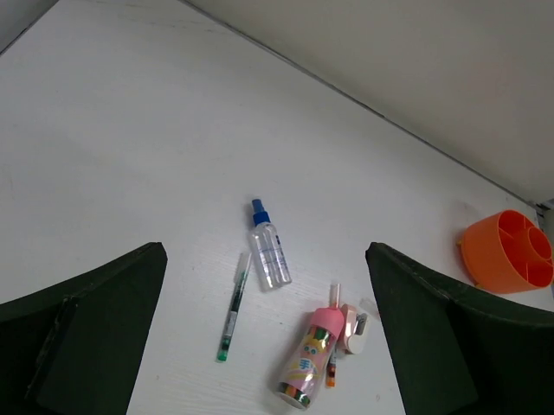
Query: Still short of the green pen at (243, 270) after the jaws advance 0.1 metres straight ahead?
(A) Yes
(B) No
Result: A
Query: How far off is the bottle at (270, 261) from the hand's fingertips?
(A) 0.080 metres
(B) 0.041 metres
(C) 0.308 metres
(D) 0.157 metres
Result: C
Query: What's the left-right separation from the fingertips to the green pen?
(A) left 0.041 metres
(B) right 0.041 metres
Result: A
